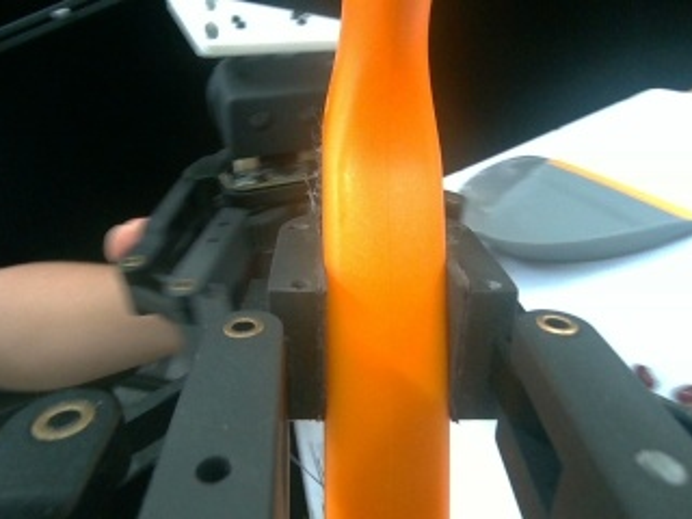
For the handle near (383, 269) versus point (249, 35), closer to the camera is the handle near (383, 269).
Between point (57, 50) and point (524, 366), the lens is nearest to point (524, 366).
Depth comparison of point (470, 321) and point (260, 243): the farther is point (260, 243).
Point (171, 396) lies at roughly 6.9 cm from the camera.
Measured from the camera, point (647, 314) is 29.8 cm away.
